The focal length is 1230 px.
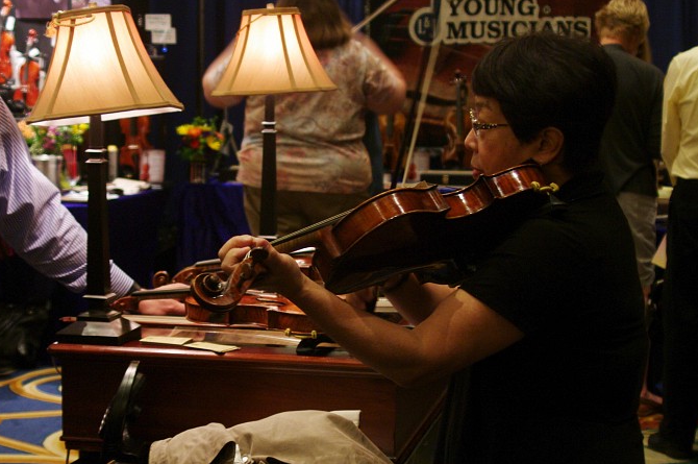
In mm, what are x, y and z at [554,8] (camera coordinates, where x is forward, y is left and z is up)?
(7405, -1211, 1316)

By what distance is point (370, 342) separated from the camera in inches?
65.9

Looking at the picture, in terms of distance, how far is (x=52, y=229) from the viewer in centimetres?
272

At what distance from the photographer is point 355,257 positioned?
1724 millimetres

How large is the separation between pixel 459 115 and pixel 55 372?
2.29 meters

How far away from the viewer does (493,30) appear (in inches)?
294

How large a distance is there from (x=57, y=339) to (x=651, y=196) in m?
3.00

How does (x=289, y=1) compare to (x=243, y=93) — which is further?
(x=289, y=1)

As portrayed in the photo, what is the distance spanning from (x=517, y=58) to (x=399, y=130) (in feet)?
18.6

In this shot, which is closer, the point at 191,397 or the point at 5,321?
the point at 191,397

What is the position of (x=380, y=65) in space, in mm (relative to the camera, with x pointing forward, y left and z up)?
(4078, -103, 547)

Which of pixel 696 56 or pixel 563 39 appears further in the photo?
pixel 696 56

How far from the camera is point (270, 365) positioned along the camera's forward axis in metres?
2.19

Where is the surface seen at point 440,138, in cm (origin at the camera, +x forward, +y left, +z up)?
(741, -54, 56)

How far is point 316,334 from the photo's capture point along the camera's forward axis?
230 centimetres

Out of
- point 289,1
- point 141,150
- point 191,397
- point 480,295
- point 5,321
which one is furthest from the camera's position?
point 141,150

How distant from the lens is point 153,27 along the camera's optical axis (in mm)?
7817

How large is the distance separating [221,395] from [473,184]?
705 millimetres

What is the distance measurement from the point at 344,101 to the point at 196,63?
4.20 m

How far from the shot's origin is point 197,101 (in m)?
8.18

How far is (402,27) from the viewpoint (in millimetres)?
7543

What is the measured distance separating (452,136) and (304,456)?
198 inches

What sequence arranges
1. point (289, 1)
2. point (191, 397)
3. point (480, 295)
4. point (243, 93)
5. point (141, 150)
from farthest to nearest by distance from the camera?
point (141, 150) → point (289, 1) → point (243, 93) → point (191, 397) → point (480, 295)
